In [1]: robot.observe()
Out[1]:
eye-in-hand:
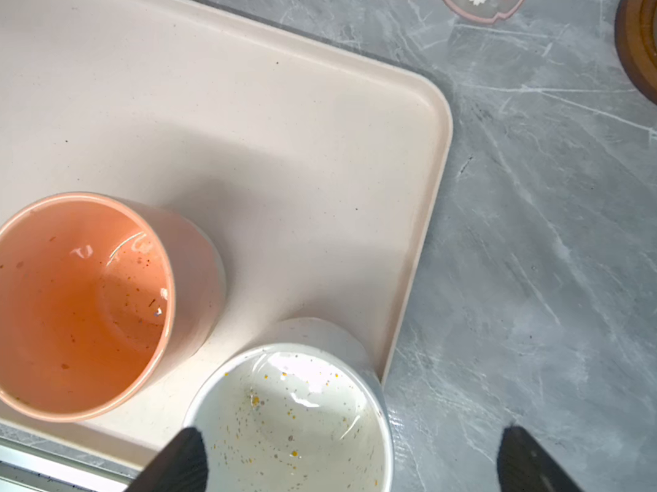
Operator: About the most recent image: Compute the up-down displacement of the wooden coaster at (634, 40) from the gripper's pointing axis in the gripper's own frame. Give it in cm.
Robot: Up: 5.9cm.
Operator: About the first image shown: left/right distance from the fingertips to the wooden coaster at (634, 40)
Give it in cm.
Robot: Right: 19.1cm.
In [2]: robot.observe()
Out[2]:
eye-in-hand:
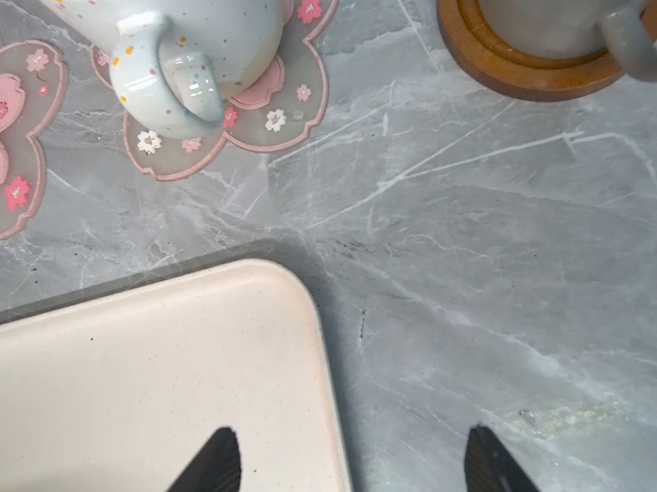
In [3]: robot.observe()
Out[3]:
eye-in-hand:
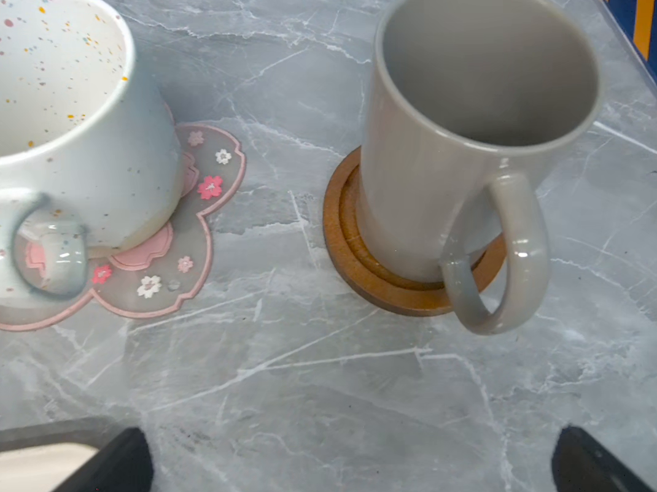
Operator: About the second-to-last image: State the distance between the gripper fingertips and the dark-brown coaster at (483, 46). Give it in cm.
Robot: 17.7cm.
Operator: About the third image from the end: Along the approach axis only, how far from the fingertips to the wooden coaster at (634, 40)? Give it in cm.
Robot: 22.9cm.
